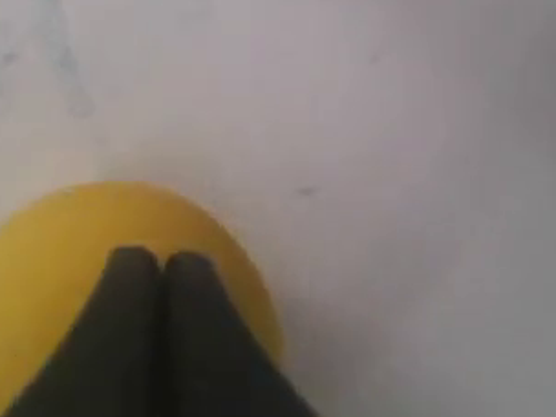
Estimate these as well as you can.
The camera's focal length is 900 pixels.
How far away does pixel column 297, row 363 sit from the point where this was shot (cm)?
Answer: 18.7 cm
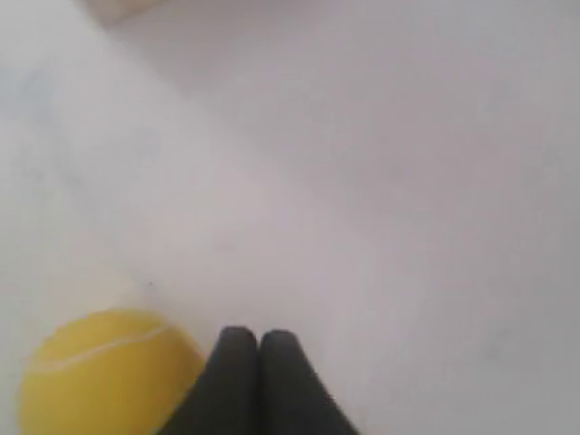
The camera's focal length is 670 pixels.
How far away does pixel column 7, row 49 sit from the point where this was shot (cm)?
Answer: 21.9 cm
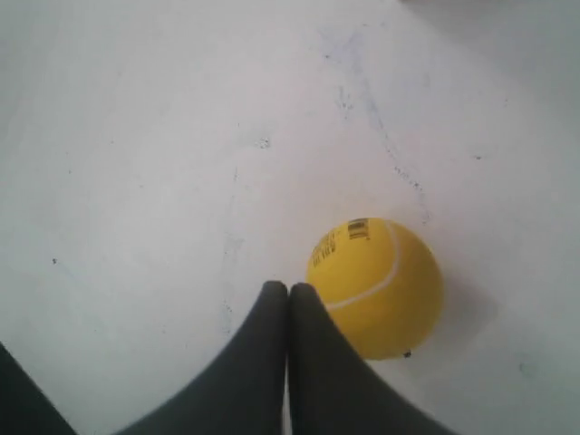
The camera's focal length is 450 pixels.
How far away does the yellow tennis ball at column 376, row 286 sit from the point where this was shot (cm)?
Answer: 16.0 cm
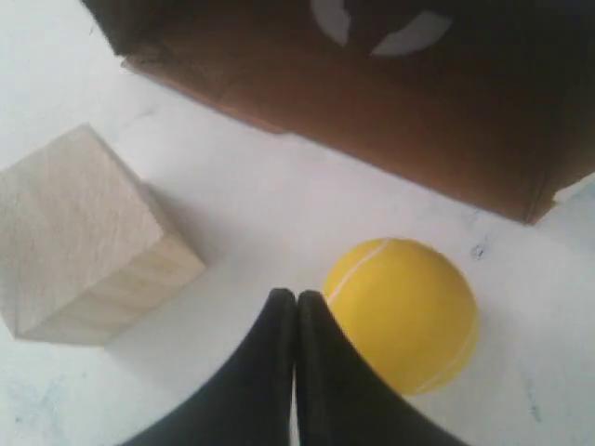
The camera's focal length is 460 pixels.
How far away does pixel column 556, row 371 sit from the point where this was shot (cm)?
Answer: 19.1 cm
